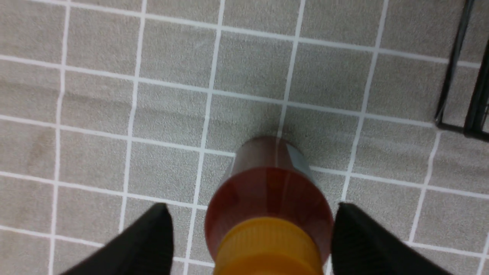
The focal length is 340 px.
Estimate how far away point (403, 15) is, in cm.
21.4
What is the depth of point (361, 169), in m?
0.228
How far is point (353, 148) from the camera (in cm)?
22.6
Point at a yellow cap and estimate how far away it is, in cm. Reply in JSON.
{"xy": [269, 248], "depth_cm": 8.6}
